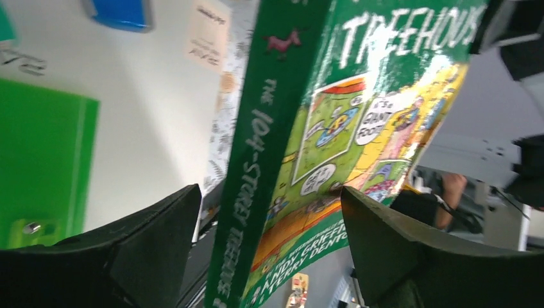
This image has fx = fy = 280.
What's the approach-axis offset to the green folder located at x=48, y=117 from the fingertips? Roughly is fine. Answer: About 0.09m along the axis.
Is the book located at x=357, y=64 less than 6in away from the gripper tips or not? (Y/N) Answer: Y.
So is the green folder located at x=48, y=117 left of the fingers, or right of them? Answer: Left!
